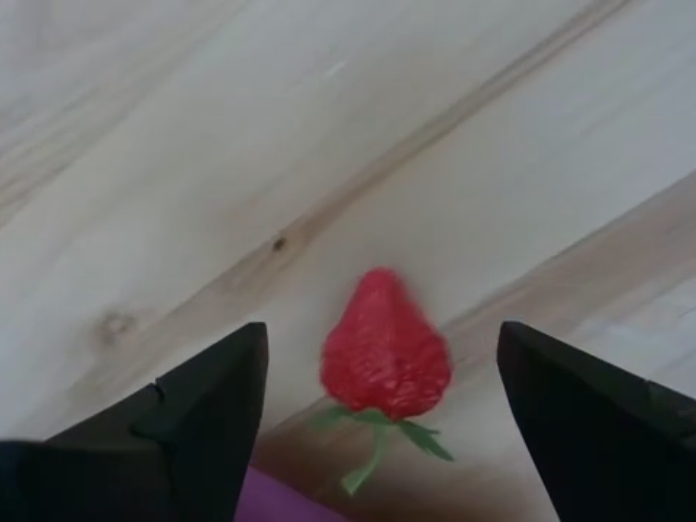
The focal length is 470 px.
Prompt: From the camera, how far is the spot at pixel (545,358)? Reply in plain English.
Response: 8.6 centimeters, roughly.

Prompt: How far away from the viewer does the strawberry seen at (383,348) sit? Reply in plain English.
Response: Estimated at 10.5 centimeters.

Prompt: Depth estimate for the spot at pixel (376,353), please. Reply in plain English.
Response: Depth: 10.5 centimeters.

